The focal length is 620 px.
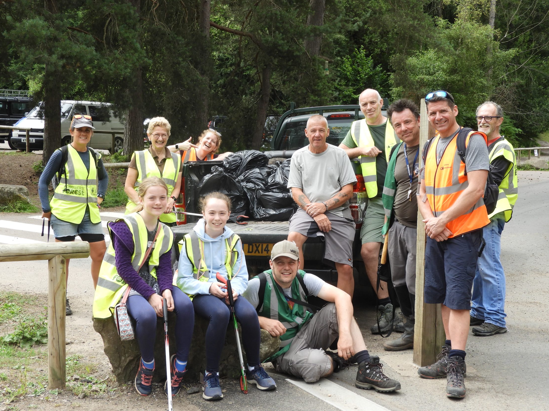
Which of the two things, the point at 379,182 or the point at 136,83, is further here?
the point at 136,83

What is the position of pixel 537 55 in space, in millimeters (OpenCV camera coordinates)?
(18408, -10521, 43320)

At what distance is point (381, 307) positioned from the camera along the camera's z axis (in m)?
5.79

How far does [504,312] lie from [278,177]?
2.68m

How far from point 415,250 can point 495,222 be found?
1169 millimetres

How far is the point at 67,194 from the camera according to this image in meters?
6.17

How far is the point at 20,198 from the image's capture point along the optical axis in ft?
45.5

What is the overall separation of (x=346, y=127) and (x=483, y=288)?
3261 millimetres

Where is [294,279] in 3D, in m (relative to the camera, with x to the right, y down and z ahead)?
(0.15, 0.57, 4.72)

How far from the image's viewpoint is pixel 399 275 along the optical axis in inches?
210

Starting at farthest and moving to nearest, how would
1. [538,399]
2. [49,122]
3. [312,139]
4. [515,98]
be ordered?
[515,98] → [49,122] → [312,139] → [538,399]

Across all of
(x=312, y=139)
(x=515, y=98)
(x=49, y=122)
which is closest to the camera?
(x=312, y=139)

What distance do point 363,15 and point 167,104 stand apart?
1508cm

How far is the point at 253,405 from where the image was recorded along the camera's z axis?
4048mm

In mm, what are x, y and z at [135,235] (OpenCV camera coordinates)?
(-964, 210, 4302)

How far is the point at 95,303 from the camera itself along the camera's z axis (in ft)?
13.7

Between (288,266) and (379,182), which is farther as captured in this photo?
(379,182)

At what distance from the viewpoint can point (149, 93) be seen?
18.3 meters

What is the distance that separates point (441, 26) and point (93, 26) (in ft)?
66.3

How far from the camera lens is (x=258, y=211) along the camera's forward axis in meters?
6.55

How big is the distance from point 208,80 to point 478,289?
1359 cm

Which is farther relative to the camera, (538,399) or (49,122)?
(49,122)

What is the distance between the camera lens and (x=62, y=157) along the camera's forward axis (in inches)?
243
